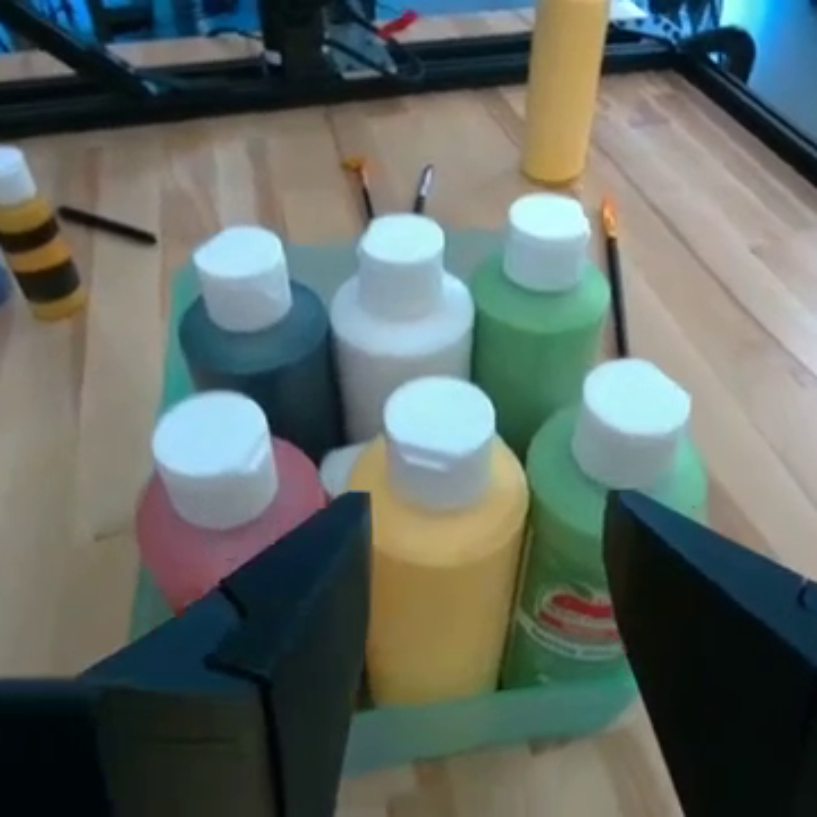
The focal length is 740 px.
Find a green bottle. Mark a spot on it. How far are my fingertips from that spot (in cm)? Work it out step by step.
Where the fingertips would meet: at (506, 529), depth: about 10.9 cm
Green bottle: at (541, 287), depth: about 24.6 cm
Ahead = object depth - fingertip depth = 24.6 - 10.9 = 13.7 cm
Right of the fingertips: about 2.5 cm
Down from the fingertips: about -5.7 cm
Straight-line distance = sqrt(ahead^2 + right^2 + down^2) = sqrt(13.7^2 + 2.5^2 + (-5.7)^2) = 15.0 cm
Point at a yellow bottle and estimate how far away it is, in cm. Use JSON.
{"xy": [441, 473], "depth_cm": 17.5}
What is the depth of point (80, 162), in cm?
58.5
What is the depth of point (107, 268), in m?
0.488
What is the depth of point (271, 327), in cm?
23.5
